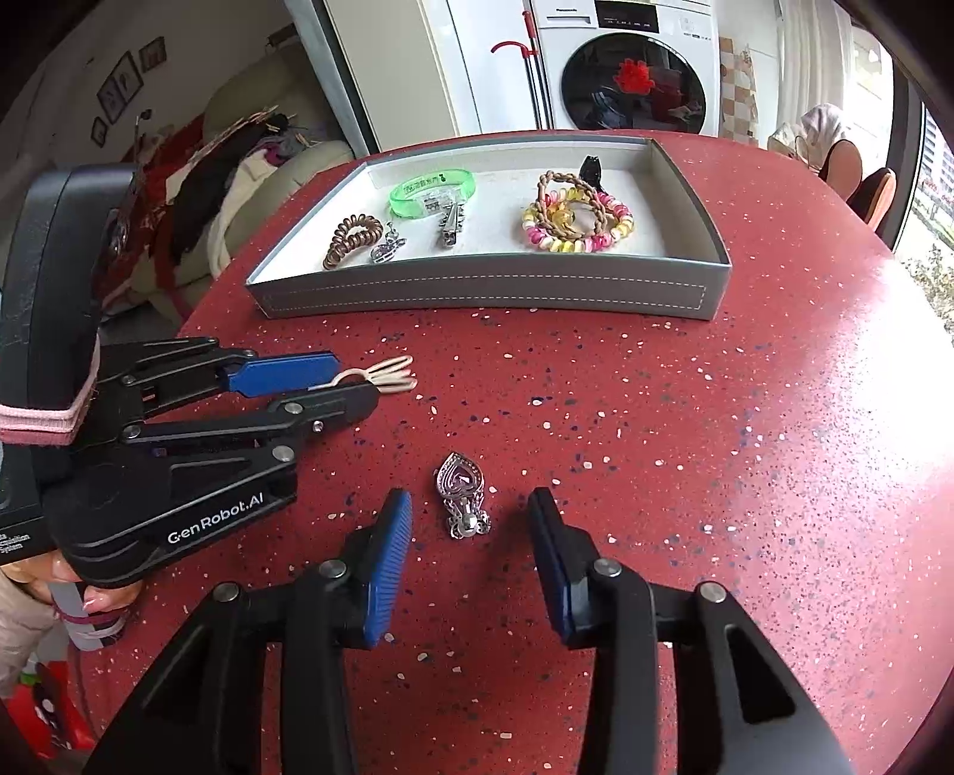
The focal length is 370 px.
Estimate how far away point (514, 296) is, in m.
0.176
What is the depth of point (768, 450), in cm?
11.4
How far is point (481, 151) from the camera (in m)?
0.283
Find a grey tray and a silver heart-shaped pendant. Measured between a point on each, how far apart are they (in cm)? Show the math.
Grey tray: at (489, 295), depth ≈ 18.0 cm
Silver heart-shaped pendant: at (462, 495), depth ≈ 13.3 cm
Gap in the image plane ≈ 9.0 cm
Depth gap = 18.0 - 13.3 = 4.7 cm
Distance = √(gap in the image plane² + depth gap²) = √(9.0² + 4.7²) = 10.2 cm
